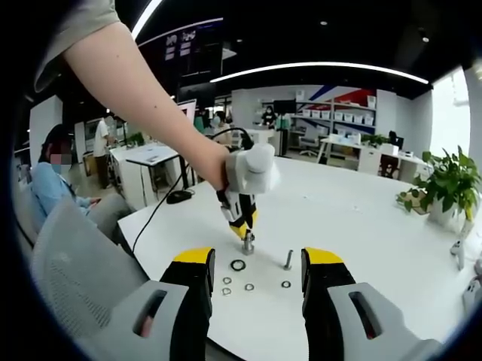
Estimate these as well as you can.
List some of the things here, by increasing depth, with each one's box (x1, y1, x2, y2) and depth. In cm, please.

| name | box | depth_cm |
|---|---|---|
| silver metal bolt | [242, 229, 255, 256] | 35.4 |
| black computer mouse | [166, 190, 193, 205] | 59.7 |
| green potted plant | [362, 135, 389, 148] | 260.6 |
| white storage bin | [368, 96, 377, 109] | 369.2 |
| white storage bin | [365, 114, 374, 126] | 395.1 |
| black monitor | [273, 99, 297, 114] | 409.1 |
| white storage bin | [354, 115, 363, 124] | 419.9 |
| white storage bin | [344, 113, 353, 123] | 440.0 |

